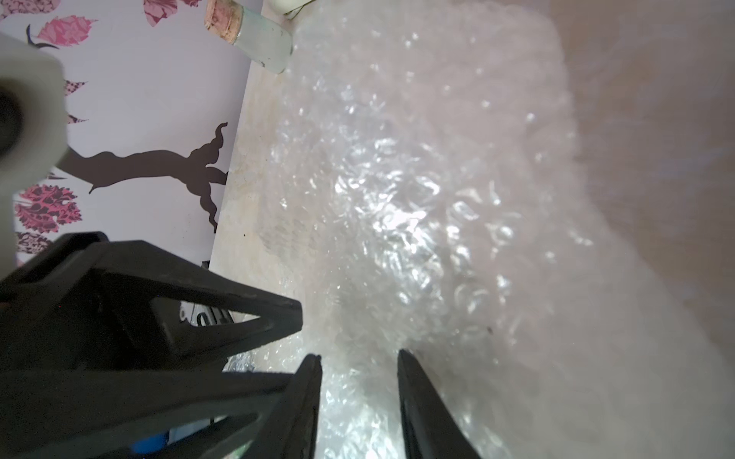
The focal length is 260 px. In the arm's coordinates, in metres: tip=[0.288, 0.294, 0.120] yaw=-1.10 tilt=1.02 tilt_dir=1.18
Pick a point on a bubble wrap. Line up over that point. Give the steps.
Bubble wrap: pixel (532, 352)
Going straight down, the gripper lands at: (480, 337)
Error right in the image ≈ 0.028 m
Error up in the image ≈ -0.004 m
Image right, in the arm's axes = (cos(yaw), sin(yaw)) = (cos(-1.10), sin(-1.10)) = (0.454, -0.891)
Image up, in the arm's axes = (-sin(yaw), cos(yaw)) = (0.891, 0.454)
Move = error right × image right + error up × image up = 0.028 × (0.454, -0.891) + (-0.004) × (0.891, 0.454) = (0.009, -0.027) m
New position = tip + move = (0.288, 0.294) + (0.009, -0.027) = (0.297, 0.267) m
Length of the move = √(0.009² + (-0.027)²) = 0.028 m
Lined up already (within 0.02 m)? 0.028 ≥ 0.02, so no
